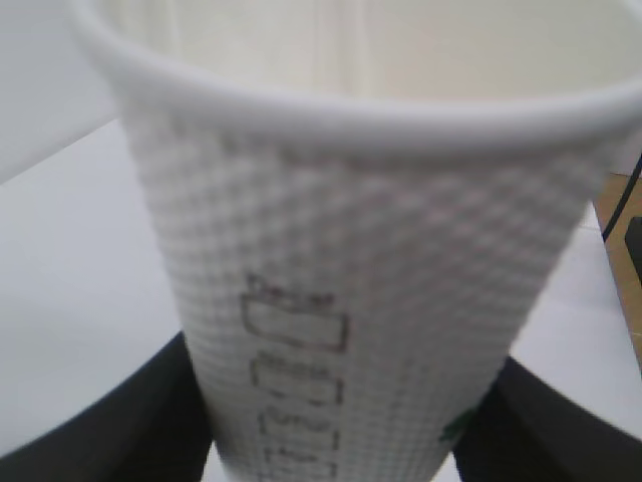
Question: What's the range from the camera to the point at column 123, row 464?
[1] 4.6 cm
[2] 6.7 cm
Answer: [2] 6.7 cm

Question: Need depth of the point at column 620, row 302 from the camera.
[1] 8.3 cm
[2] 17.9 cm
[3] 38.7 cm
Answer: [3] 38.7 cm

Question: Say the depth of the point at column 171, row 423.
[1] 5.5 cm
[2] 8.7 cm
Answer: [2] 8.7 cm

Question: Compared with the point at column 185, row 415, is the point at column 133, row 335 closer to the camera?
[1] No
[2] Yes
Answer: [1] No

Question: From the camera, how far is the point at column 37, row 368?
[1] 20.2 cm
[2] 33.0 cm
Answer: [2] 33.0 cm

Question: What depth would a depth sensor at the camera report for the point at column 360, row 467?
[1] 13.9 cm
[2] 8.4 cm
[3] 38.7 cm
[4] 23.2 cm
Answer: [2] 8.4 cm

